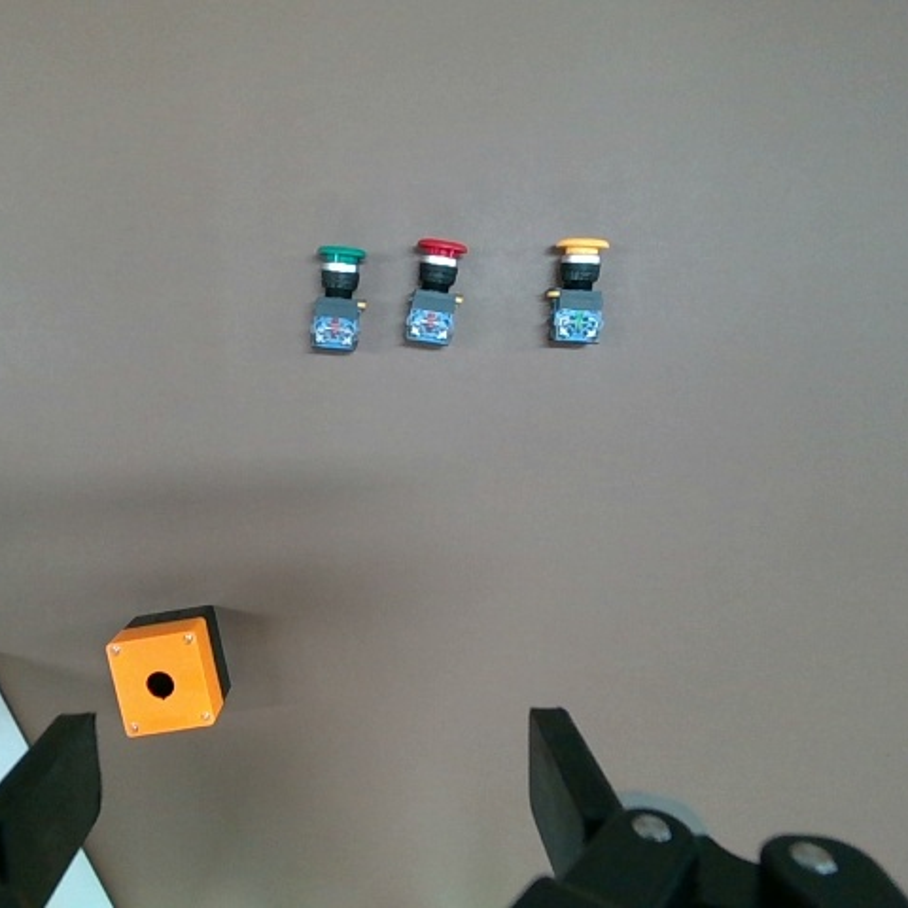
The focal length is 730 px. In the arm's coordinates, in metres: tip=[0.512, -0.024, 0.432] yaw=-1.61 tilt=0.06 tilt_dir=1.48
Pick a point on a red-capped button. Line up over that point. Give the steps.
Red-capped button: pixel (436, 246)
Going straight down, the gripper lands at: (378, 469)
Error right in the picture: about 0.046 m
Error up in the picture: about 0.171 m
Picture right, in the arm's axes = (cos(yaw), sin(yaw)) = (cos(-1.61), sin(-1.61)) = (-0.039, -0.999)
Picture up, in the arm's axes = (-sin(yaw), cos(yaw)) = (0.999, -0.039)
Move = error right * picture right + error up * picture up = 0.046 * (-0.039, -0.999) + 0.171 * (0.999, -0.039) = (0.169, -0.053) m
Target = tip + move = (0.512, -0.024) + (0.169, -0.053) = (0.681, -0.077) m
Distance to move = sqrt(0.169^2 + (-0.053)^2) = 0.177 m
Lined up to begin with (within 0.02 m)? 0.177 >= 0.02, so no
